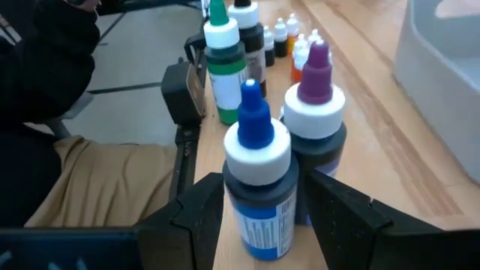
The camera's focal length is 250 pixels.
Question: hey, could you tell me where the bottle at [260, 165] is compared to the gripper's fingertips? i'd like x, y, z in centimeters, with the camera's axes being x right, y down, z forward.
Answer: (-0.3, -0.8, -1.8)

